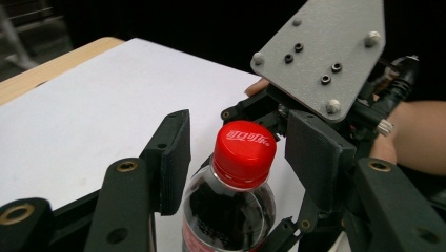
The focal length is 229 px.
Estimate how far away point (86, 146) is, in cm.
33.3
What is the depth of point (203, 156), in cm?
35.1
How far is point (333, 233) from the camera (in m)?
0.15
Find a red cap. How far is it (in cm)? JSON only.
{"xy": [244, 153], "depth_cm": 11.1}
